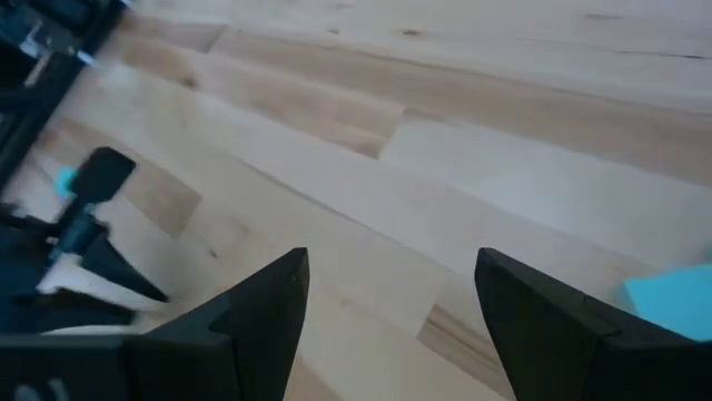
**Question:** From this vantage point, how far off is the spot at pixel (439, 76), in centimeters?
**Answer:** Maybe 25 centimeters.

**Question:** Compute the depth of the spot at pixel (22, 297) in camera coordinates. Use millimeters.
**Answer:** I'd say 229 millimeters.

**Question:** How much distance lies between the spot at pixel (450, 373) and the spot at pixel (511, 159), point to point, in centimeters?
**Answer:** Looks like 12 centimeters.

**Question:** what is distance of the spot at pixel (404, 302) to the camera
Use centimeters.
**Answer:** Its depth is about 21 centimeters.

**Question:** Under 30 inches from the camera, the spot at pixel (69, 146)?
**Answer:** Yes

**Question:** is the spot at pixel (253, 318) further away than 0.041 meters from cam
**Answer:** Yes

